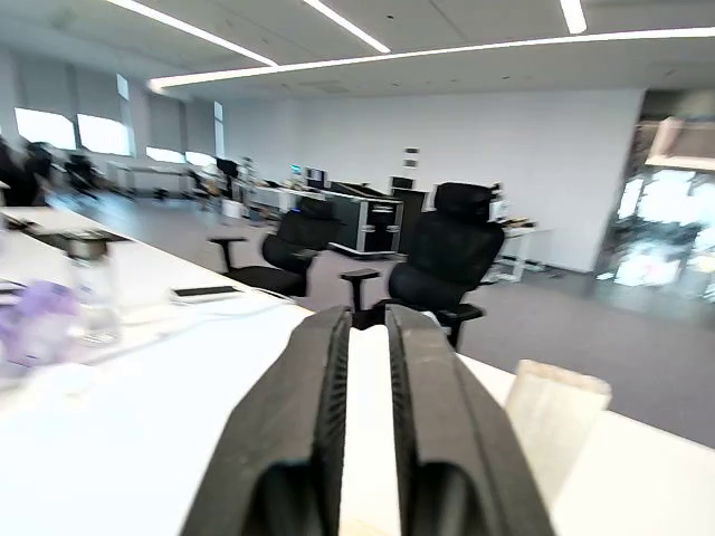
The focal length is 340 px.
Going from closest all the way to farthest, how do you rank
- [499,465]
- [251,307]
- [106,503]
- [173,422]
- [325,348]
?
[499,465] < [325,348] < [106,503] < [173,422] < [251,307]

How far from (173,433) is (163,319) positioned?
0.933 feet

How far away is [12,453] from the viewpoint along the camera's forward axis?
1.024 feet

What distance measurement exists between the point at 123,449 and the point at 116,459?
0.51 inches

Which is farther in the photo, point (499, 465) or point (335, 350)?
point (335, 350)

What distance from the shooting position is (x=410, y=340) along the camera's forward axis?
0.072m

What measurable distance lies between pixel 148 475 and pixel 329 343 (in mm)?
350

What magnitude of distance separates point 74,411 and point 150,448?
112mm

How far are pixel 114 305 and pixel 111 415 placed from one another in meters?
0.222

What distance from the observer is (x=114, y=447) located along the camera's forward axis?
338 millimetres

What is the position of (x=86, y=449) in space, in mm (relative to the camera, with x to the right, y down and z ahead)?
(-274, 155, 331)

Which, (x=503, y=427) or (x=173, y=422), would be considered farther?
(x=173, y=422)

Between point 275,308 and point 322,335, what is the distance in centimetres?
63.7

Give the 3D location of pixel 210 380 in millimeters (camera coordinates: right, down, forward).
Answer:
(-207, 119, 455)

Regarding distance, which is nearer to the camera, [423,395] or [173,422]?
[423,395]

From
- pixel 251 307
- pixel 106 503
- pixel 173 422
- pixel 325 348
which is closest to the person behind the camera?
pixel 325 348

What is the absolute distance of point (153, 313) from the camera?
0.602 m

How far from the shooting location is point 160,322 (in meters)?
0.576

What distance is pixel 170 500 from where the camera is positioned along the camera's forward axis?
0.969 feet

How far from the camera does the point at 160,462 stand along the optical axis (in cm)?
32.9

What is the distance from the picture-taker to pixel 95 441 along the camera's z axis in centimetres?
34.1

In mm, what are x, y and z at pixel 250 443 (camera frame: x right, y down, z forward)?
(-18, 24, 53)

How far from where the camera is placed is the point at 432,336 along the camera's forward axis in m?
0.074
